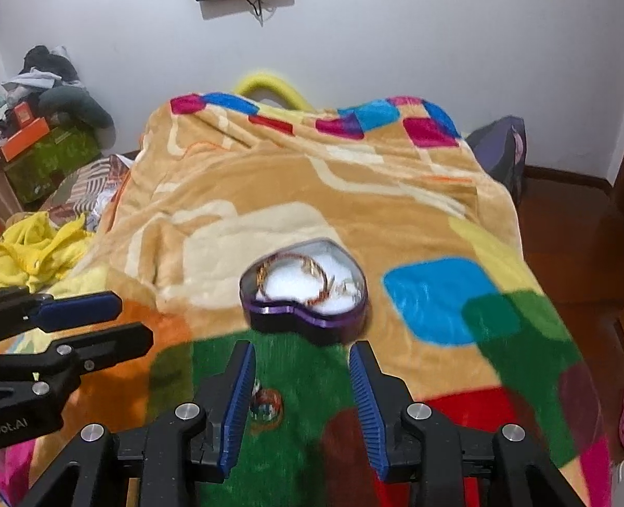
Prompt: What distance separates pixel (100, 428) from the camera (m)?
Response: 0.061 m

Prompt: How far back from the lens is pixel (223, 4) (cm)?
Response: 106.6 cm

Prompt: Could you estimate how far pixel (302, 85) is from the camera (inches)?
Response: 52.6 in

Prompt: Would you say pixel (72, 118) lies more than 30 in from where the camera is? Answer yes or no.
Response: yes

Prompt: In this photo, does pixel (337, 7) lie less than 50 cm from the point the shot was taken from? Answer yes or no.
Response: no

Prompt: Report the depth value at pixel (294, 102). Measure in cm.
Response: 135.7 cm

